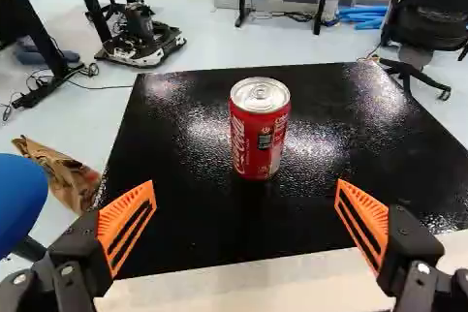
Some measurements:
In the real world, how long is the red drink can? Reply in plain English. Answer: I make the red drink can about 11.0 cm.
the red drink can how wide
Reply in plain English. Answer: Probably around 5.2 cm.
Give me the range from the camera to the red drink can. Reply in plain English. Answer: It's 20.1 cm away.
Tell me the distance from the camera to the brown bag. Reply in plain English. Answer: Around 90.6 cm.
